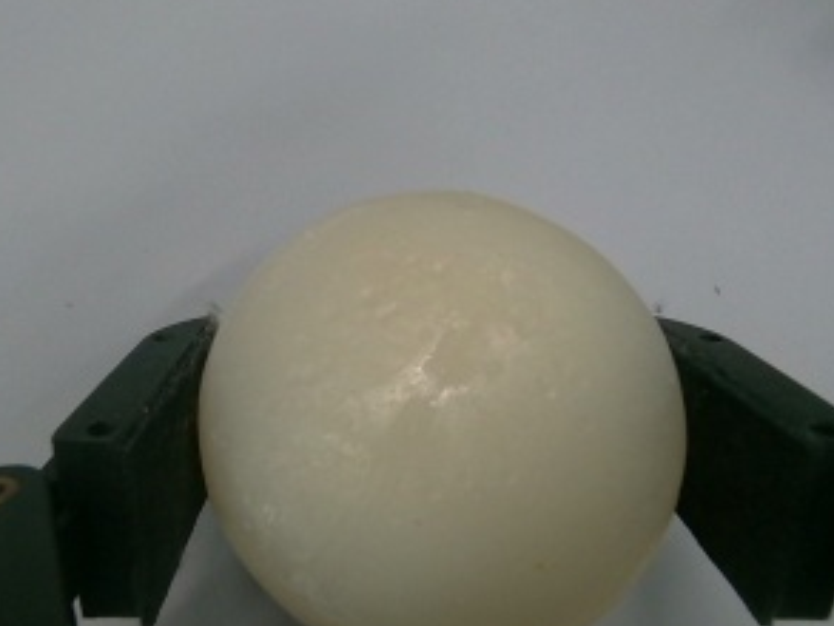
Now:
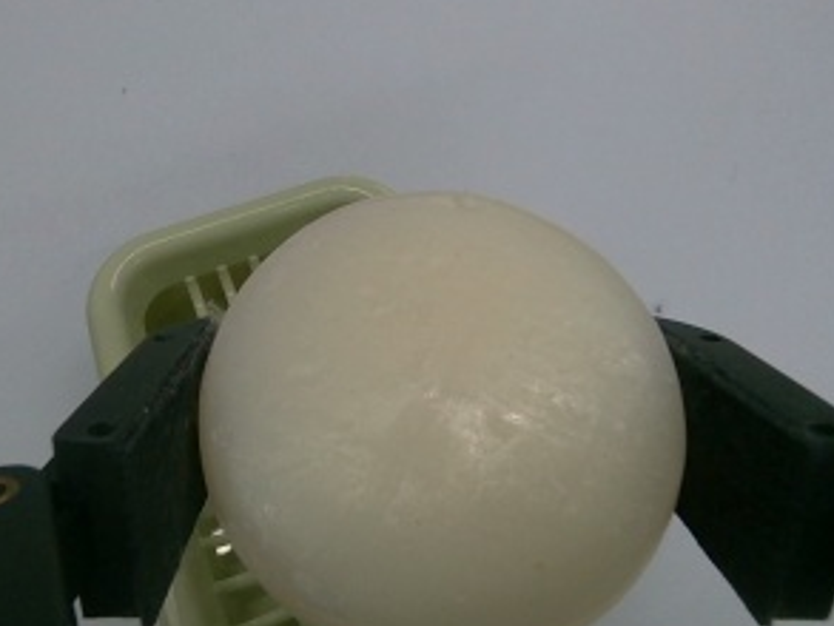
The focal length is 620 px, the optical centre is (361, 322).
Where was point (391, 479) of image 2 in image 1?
moved
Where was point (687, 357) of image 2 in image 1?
on the gripper
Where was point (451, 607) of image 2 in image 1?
moved
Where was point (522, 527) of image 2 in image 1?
moved
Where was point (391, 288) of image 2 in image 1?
moved
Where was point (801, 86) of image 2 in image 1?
out of view
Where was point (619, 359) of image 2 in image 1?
moved
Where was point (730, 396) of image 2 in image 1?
on the gripper
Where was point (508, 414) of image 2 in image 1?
moved
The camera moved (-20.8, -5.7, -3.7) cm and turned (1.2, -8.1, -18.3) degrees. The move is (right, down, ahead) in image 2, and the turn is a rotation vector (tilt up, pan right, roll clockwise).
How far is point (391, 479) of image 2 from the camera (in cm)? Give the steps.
Match in image 1: it moved, so can't triangulate
Depth ≈ 7.0 cm
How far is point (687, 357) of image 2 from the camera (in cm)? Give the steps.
Match in image 1: it moves with the camera, so can't triangulate
Depth ≈ 8.4 cm
